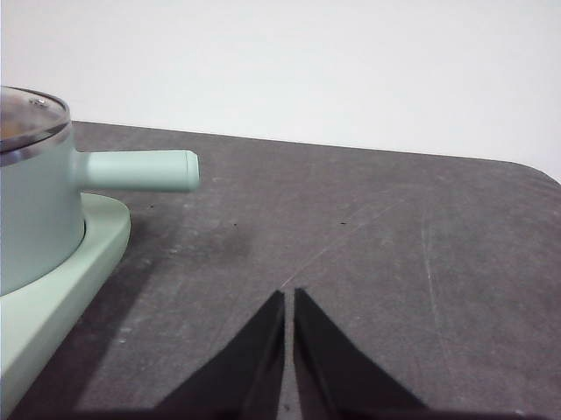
the handle at [140, 171] breadth:
2.9 cm
more distant: the steamer at [31, 210] or the handle at [140, 171]:
The handle
